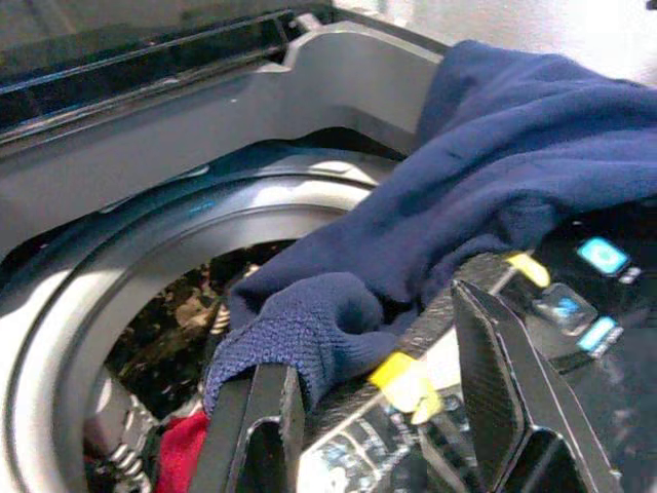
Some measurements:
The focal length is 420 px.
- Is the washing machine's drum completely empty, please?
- No, there is a red item of fabric inside the drum.
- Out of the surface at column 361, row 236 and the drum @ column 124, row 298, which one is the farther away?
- The drum @ column 124, row 298 is further away.
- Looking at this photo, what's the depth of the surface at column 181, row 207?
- Looks like 42 centimetres.
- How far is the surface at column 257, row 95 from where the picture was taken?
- 36 centimetres from the camera.
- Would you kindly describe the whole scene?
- A black gripper is holding one end of a dark blue garment at the open top of a washing machine. The garment drapes over the machine's edge, and some red fabric is visible inside the metal drum. Part of a control panel with glowing blue lights can be seen on the right.
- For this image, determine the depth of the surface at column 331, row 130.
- 42 centimetres or so.
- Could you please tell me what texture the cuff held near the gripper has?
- A ribbed, knitted texture
